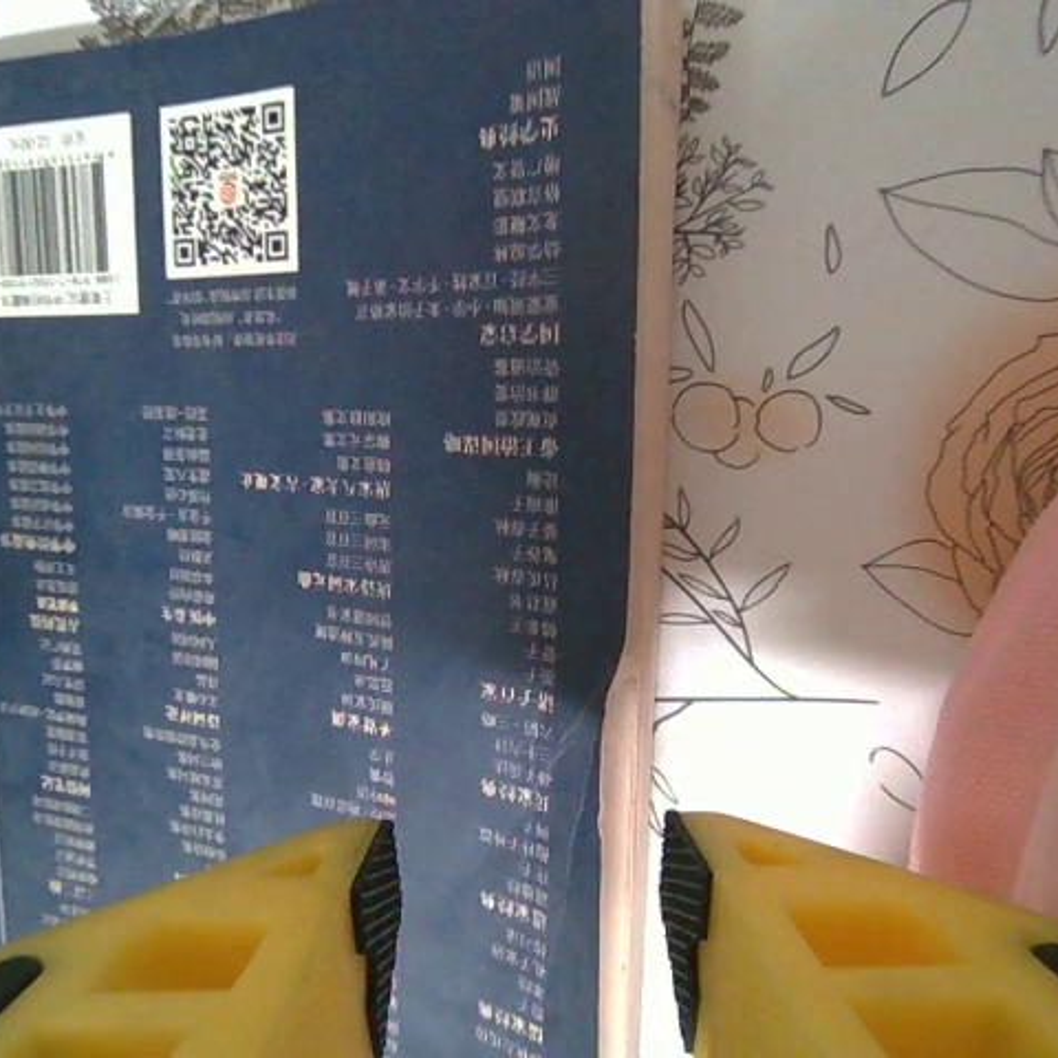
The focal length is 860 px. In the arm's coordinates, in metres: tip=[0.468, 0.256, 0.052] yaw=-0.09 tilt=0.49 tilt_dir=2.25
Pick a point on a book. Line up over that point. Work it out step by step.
Book: pixel (296, 296)
Where the gripper would land: (589, 778)
Error right in the image ~ -0.042 m
Error up in the image ~ 0.066 m
Image right, in the arm's axes = (cos(yaw), sin(yaw)) = (cos(-0.09), sin(-0.09)) = (0.996, -0.090)
Image up, in the arm's axes = (-sin(yaw), cos(yaw)) = (0.090, 0.996)
Move = error right * image right + error up * image up = -0.042 * (0.996, -0.090) + 0.066 * (0.090, 0.996) = (-0.036, 0.070) m
New position = tip + move = (0.468, 0.256) + (-0.036, 0.070) = (0.432, 0.326) m
Distance to move = sqrt((-0.036)**2 + 0.070**2) = 0.079 m
Lined up to begin with (within 0.02 m)? 0.079 >= 0.02, so no
